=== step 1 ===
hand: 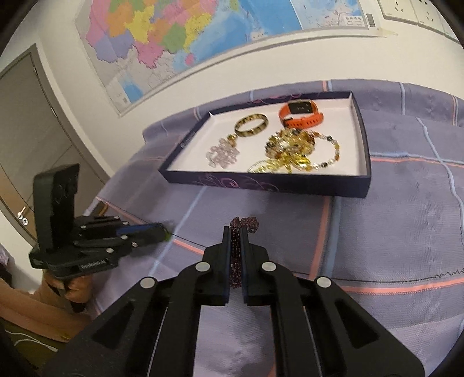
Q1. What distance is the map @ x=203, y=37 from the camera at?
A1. 30.0 centimetres

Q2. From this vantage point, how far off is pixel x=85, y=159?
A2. 107.2 centimetres

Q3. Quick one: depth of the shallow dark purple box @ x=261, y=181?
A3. 18.7 centimetres

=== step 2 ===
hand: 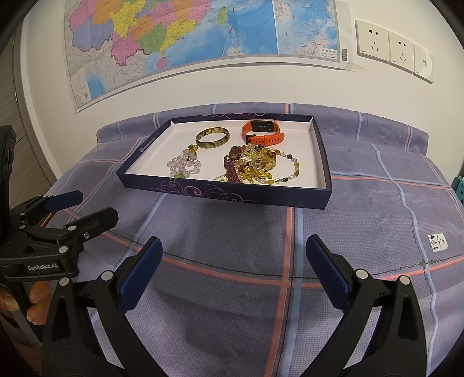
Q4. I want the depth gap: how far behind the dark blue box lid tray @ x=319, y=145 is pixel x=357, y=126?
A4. 7.6 centimetres

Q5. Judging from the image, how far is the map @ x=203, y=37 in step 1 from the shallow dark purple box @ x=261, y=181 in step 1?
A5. 37.0 centimetres

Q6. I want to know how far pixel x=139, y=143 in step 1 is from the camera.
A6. 76.9 centimetres

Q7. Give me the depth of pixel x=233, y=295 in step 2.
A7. 12.5 centimetres

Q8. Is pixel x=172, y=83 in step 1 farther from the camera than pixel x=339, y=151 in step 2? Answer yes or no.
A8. yes

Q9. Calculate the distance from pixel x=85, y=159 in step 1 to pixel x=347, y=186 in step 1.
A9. 163.3 centimetres

